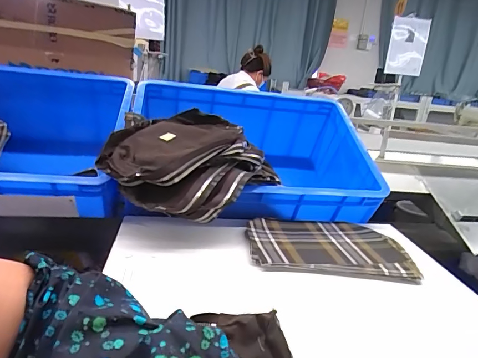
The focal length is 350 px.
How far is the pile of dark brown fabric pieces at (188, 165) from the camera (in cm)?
64.6
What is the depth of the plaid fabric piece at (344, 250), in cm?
60.2
